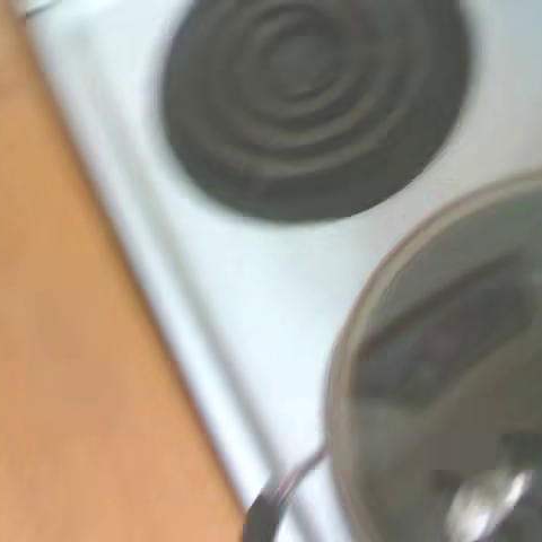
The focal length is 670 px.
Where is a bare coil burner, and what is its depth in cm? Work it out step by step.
Location: (315, 102)
Edge pixels: (162, 111), (459, 111)
Size in pixels = 459 - 162 = 297 px
True size: about 18.8 cm
Depth = focal length * true size / size in pixels = 670 * 18.8 / 297 = 42.4 cm
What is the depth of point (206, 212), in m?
0.425
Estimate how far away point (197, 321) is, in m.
0.408
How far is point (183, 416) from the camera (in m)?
0.391
